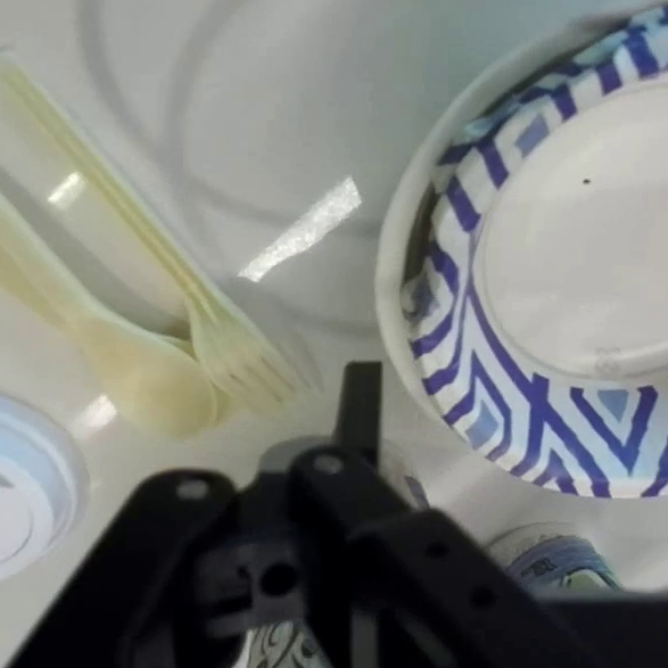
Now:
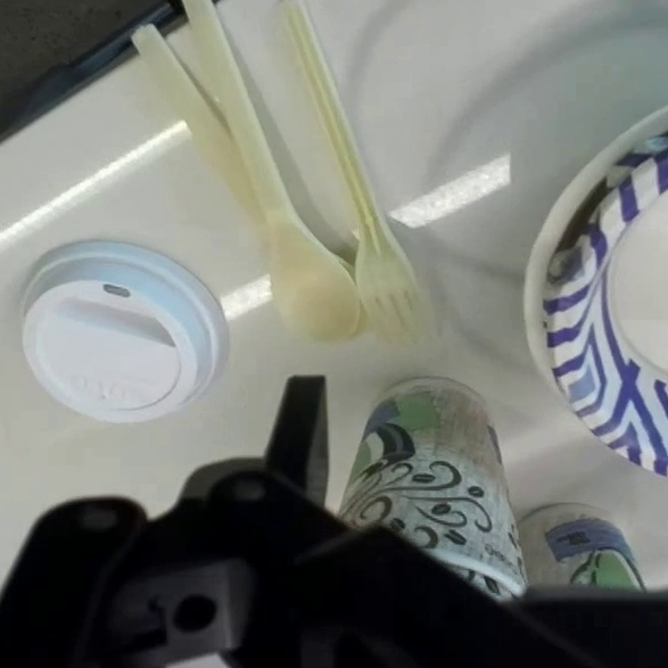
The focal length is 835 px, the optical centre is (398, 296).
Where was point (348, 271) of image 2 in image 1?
[186, 351]
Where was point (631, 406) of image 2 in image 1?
[547, 430]
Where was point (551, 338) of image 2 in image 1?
[427, 385]
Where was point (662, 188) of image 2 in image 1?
[498, 180]
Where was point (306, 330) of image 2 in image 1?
[163, 429]
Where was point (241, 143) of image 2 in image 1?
[4, 241]
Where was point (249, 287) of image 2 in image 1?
[83, 397]
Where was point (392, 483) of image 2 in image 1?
hidden
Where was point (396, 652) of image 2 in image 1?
on the gripper
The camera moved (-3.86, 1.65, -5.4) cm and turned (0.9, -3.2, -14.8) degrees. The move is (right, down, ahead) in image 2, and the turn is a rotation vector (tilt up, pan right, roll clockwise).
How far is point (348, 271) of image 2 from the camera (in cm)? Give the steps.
In image 1: (186, 351)
Lens distortion: small
With the camera's turn undone = (186, 351) rotated by (-0.9, 3.2, 14.8) degrees = (226, 314)
Shift in x = 226 - 348 = -122 px
Pixels from centre = 226 - 398 = -172 px
Depth = (focal length * move right - pixels from centre * move ahead) / shift = (835 * (-3.86) - (-172) * (-5.4)) / (-122) = (-3223.1 - 928.8) / (-122) = -4151.9 / (-122) = 34.0 cm
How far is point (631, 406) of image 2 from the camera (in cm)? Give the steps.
In image 1: (547, 430)
Lens distortion: small
With the camera's turn undone = (547, 430) rotated by (-0.9, 3.2, 14.8) degrees = (554, 485)
Shift in y = 485 - 406 = 79 px
Pixels from centre = 485 - 296 = 189 px
Depth = (focal length * move down - pixels from centre * move ahead) / shift = (835 * 1.65 - 189 * (-5.4)) / 79 = (1377.75 - (-1020.6)) / 79 = 2398.35 / 79 = 30.4 cm
